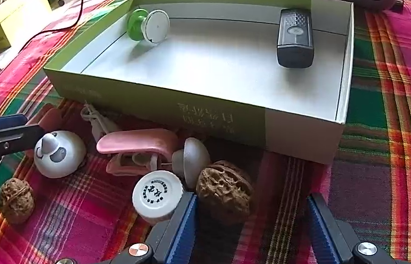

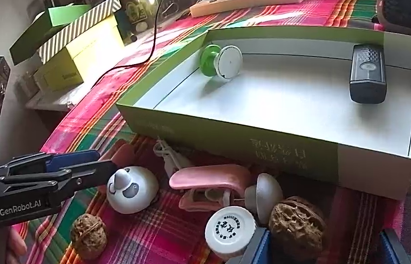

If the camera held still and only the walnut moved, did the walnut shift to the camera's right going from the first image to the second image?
Yes
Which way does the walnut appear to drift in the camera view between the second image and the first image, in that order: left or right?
Left
